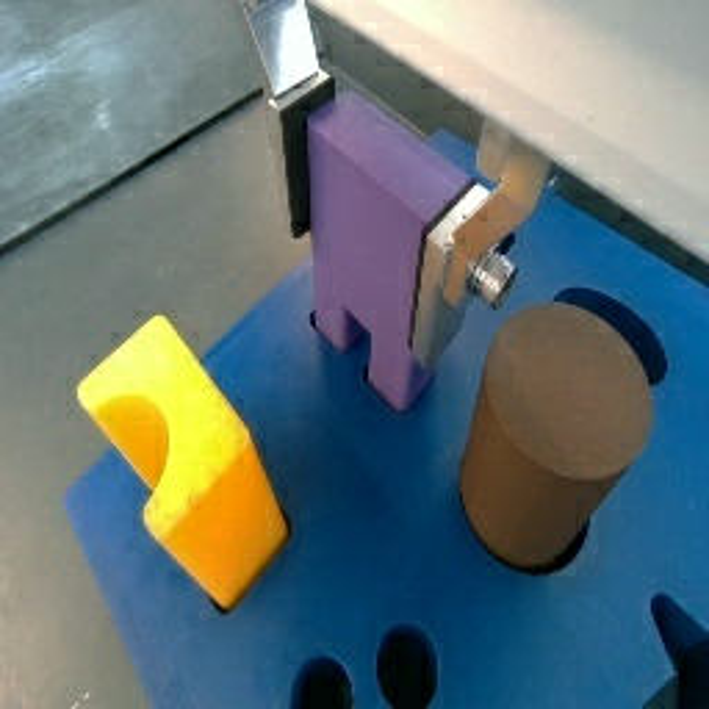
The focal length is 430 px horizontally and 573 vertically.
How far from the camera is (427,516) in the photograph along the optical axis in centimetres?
14.4

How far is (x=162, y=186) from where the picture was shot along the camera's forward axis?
32.4 centimetres

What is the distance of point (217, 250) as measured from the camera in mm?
288

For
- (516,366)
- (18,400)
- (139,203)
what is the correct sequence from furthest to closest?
(139,203), (18,400), (516,366)

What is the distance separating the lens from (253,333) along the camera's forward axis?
0.189 m

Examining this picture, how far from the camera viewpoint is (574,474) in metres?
0.100

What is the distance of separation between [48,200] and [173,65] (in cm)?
12.2

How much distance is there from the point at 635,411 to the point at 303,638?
0.104 meters

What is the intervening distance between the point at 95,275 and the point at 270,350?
0.572 feet

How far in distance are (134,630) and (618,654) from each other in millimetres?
146

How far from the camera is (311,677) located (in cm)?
13.4

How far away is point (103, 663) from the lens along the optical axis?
0.182 metres

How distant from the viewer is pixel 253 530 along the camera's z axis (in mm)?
129

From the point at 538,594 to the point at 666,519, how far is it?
0.047 m

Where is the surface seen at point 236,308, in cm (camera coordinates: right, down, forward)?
(-6.7, -2.1, 26.5)

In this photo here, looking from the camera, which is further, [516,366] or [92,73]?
[92,73]

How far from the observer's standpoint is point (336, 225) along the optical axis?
0.142 metres

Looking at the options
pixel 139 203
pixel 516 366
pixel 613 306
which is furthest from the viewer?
pixel 139 203

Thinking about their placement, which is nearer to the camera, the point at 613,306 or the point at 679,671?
the point at 679,671

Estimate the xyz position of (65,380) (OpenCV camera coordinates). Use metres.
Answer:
(-0.165, 0.012, 0.251)

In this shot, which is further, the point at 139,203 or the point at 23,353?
the point at 139,203

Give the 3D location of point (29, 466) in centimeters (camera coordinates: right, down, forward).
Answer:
(-16.9, 4.5, 22.7)

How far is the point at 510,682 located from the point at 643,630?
41 mm
